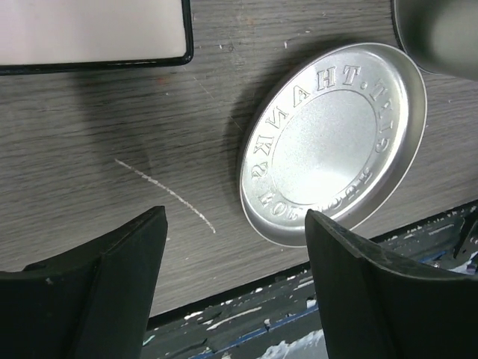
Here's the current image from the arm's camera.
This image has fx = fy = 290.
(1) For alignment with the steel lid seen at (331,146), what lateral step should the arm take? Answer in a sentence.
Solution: Centering the tool tip on the steel lid seen at (331,146) calls for a sideways translation of 6.2cm to the right.
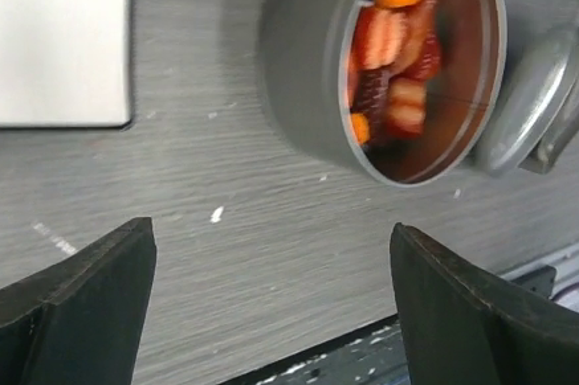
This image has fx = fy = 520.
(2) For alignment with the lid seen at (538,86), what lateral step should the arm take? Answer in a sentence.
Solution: Centering the tool tip on the lid seen at (538,86) calls for a sideways translation of 20.7cm to the right.
